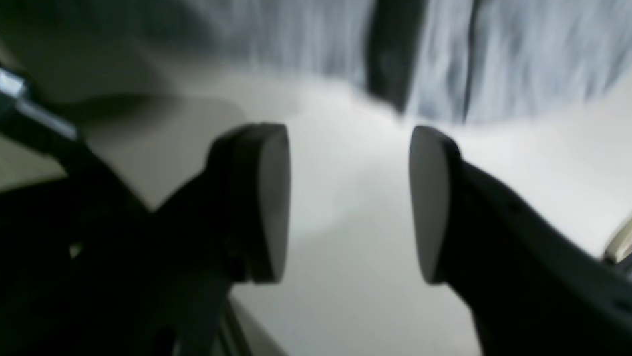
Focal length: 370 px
range offset the spot at pixel (592,207) behind the sleeve cloth at pixel (522,26) (cm): 26.2
distance from the spot at pixel (404,75) to the sleeve cloth at pixel (522,26) (cm): 7.7
point-to-point distance the spot at pixel (569,34)–the spot at pixel (230,355) (cm): 60.2
distant one of the spot at pixel (230,355), the spot at pixel (569,34): spot at pixel (230,355)
depth reading for the spot at pixel (404,75) (cm): 16.5
camera proximity the spot at pixel (615,247) vs the spot at pixel (426,118): spot at pixel (426,118)
the spot at pixel (174,116) camera range (cm): 12.9
